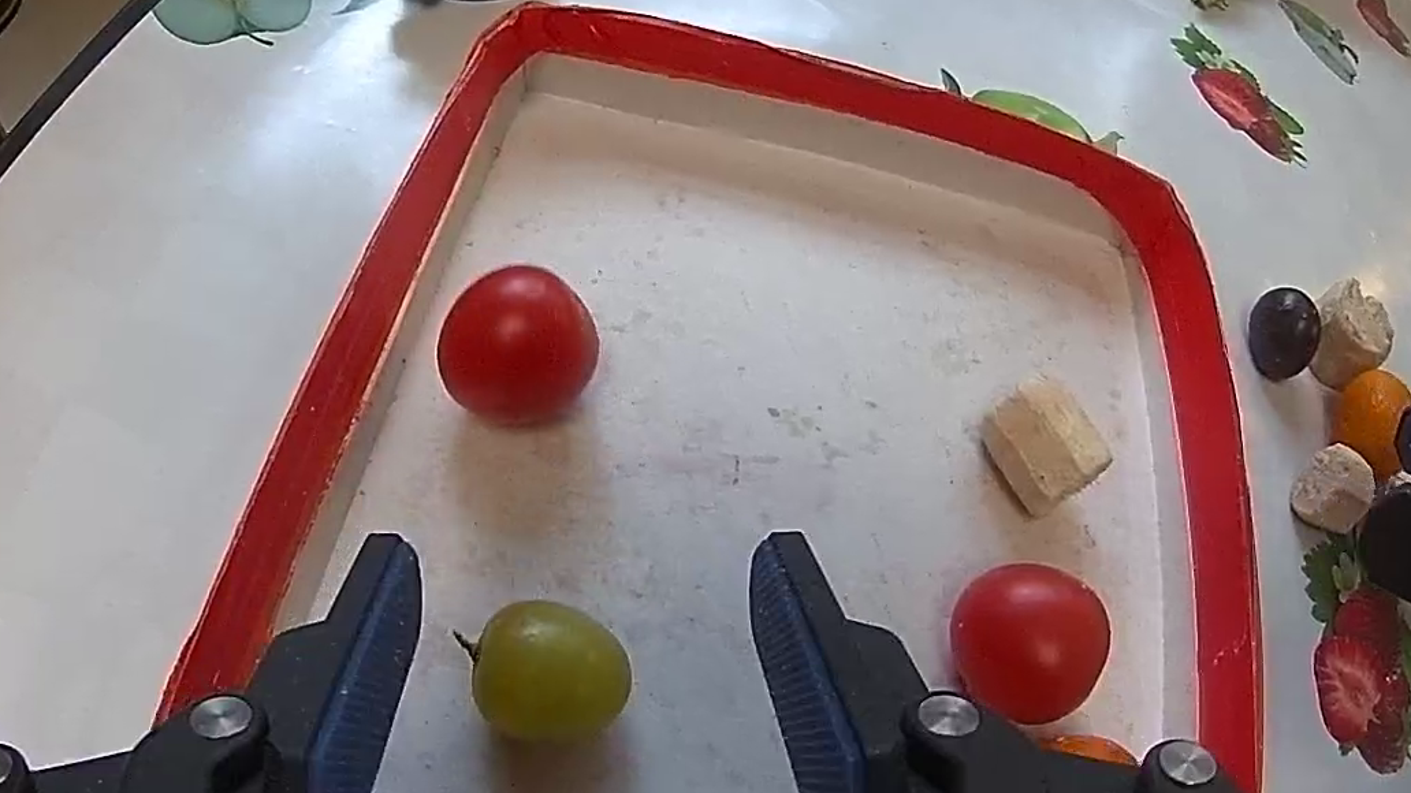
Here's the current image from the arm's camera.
Which direction, right or left, would a robot push the small chunk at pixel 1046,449 to get it to the red tomato at pixel 514,349? -> Left.
Pretend the robot grabs the small chunk and brings it to the green grape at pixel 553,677. Does the gripper carry it left or right in the frame? -> Left.
Assess: is the red tomato at pixel 514,349 narrow enough for a finger spread of 0.054 metres? -> Yes.
To head to the small chunk, should the green grape move down or up in the image? -> Up.
